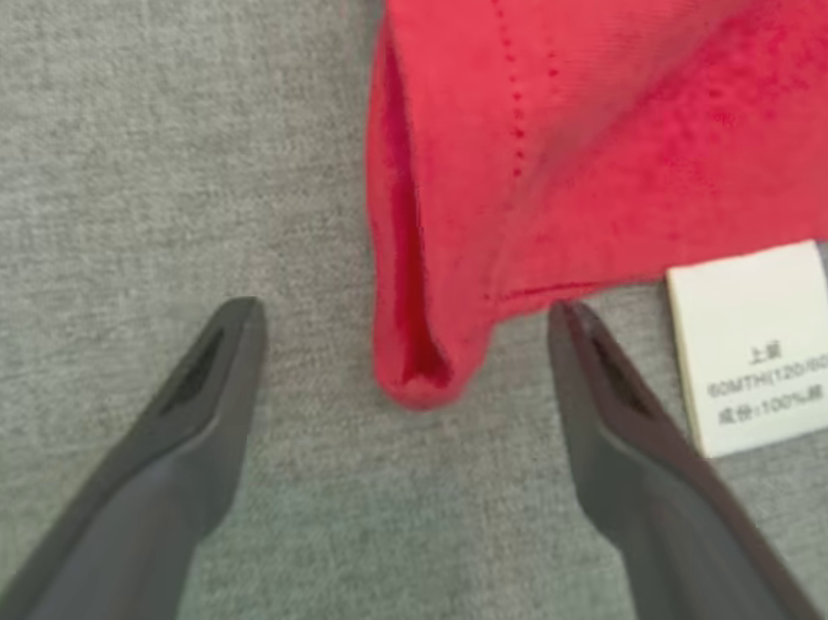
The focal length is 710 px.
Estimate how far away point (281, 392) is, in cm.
10.6
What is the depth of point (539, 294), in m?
0.114
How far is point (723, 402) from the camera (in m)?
0.116
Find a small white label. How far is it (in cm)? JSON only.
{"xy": [756, 347], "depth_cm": 11.6}
